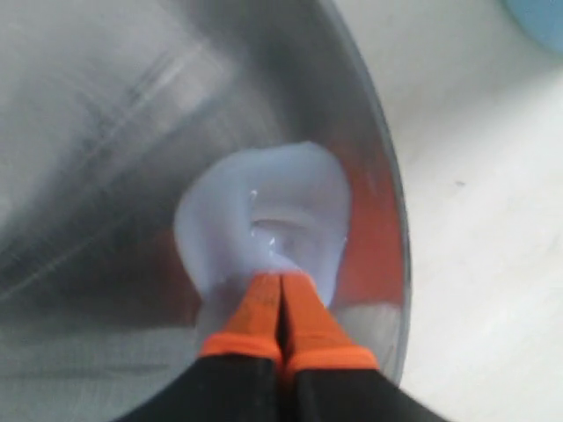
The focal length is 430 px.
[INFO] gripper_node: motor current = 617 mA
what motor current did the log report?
The log reported a motor current of 617 mA.

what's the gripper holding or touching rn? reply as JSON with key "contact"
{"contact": "pale translucent curved object"}

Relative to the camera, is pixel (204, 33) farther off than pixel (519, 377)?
No

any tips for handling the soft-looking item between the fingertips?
Grip gently, avoid squashing it.

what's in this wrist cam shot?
An orange-tipped gripper is at a pale, translucent, curved object lying in a shiny metal dish on a whitish surface.

